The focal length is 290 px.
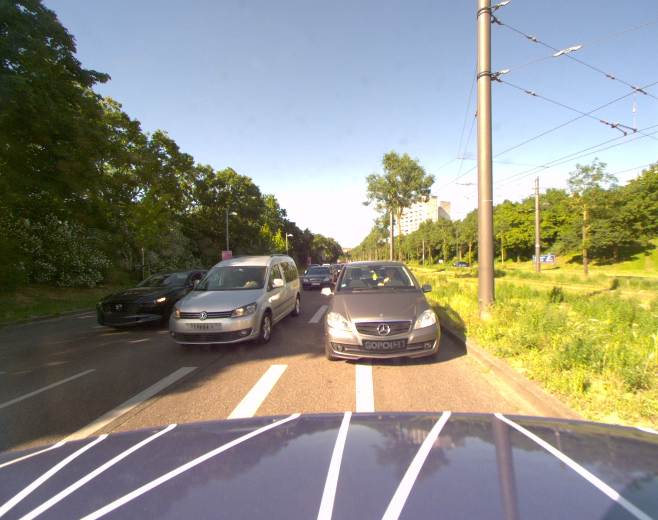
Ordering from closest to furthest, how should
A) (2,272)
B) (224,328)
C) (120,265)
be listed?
(224,328) → (2,272) → (120,265)

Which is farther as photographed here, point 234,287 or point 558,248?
point 558,248

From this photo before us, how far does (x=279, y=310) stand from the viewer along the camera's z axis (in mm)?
6754

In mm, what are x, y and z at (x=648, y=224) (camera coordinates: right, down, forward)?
(35205, -3861, 29783)

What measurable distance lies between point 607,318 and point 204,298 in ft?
26.6

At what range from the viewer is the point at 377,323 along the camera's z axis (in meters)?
4.14

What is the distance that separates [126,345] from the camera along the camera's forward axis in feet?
22.6

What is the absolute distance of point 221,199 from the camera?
2919cm

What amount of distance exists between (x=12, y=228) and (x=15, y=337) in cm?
856

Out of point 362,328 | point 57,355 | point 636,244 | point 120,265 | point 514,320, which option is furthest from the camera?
point 636,244

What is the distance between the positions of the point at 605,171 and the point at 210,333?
23.3 metres

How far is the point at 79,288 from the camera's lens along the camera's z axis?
1593 centimetres

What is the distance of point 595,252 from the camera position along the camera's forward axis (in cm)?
3147

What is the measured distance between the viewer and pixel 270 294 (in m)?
6.41

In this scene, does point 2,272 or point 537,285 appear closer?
point 2,272

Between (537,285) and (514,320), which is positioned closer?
(514,320)

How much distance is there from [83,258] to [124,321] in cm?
1300

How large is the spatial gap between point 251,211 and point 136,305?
78.0ft

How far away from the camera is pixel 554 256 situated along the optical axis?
36.4 meters

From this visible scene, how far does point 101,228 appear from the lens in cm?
2032

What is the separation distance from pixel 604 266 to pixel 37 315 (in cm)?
4772

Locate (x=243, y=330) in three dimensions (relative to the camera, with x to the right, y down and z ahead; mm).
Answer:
(-1472, 1240, 5194)

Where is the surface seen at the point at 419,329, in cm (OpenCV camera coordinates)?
(132, 100, 412)
